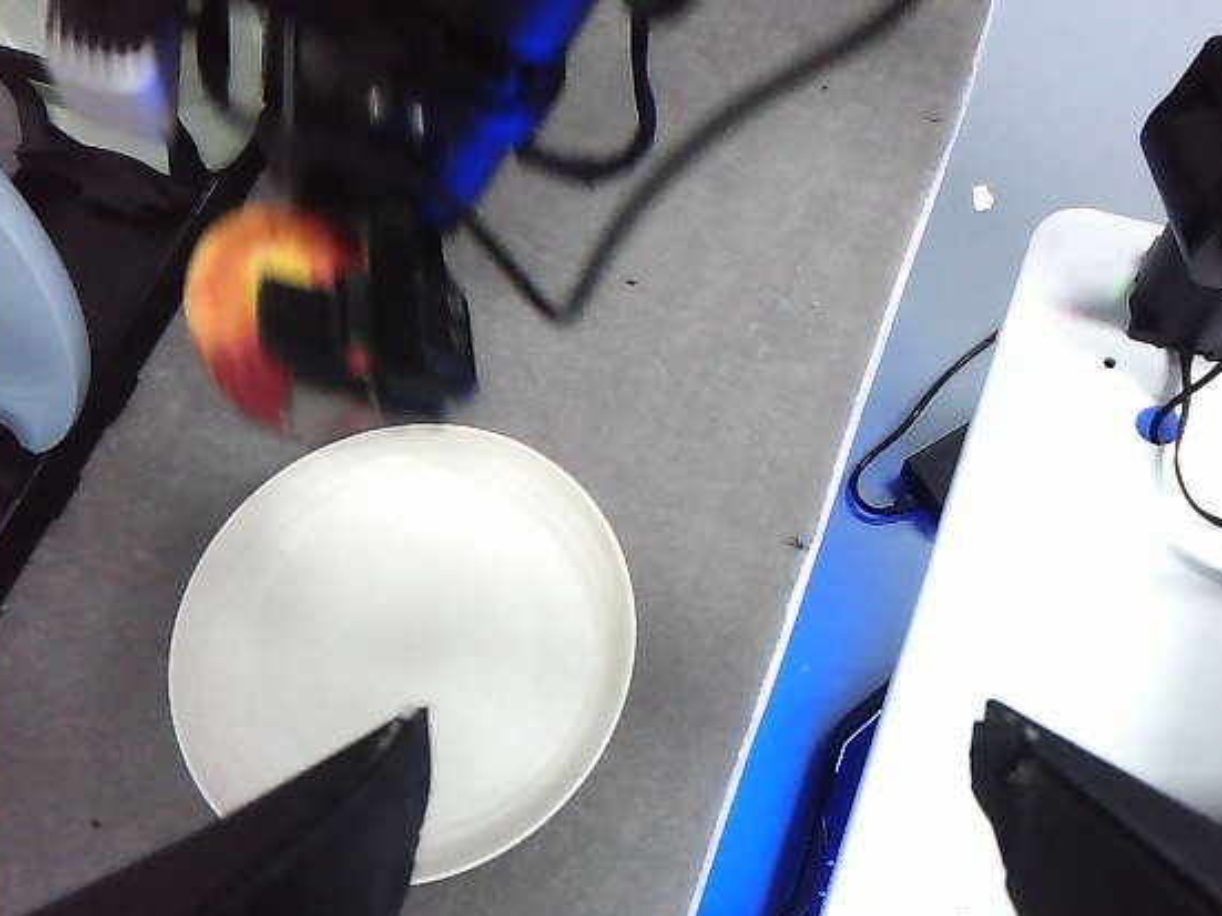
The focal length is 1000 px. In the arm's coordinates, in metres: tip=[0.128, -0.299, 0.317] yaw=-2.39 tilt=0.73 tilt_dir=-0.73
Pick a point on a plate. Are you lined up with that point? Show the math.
Plate: pixel (429, 566)
Going straight down, the gripper lands at: (762, 866)
Error right in the image ~ -0.149 m
Error up in the image ~ 0.131 m
Image right, in the arm's axes = (cos(yaw), sin(yaw)) = (cos(-2.39), sin(-2.39)) = (-0.731, -0.683)
Image up, in the arm's axes = (-sin(yaw), cos(yaw)) = (0.683, -0.731)
Move = error right * image right + error up * image up = -0.149 * (-0.731, -0.683) + 0.131 * (0.683, -0.731) = (0.198, 0.006) m
Target = tip + move = (0.128, -0.299) + (0.198, 0.006) = (0.326, -0.293) m
Distance to move = sqrt(0.198**2 + 0.006**2) = 0.198 m
Lined up (within 0.02 m)? 0.198 >= 0.02, so no
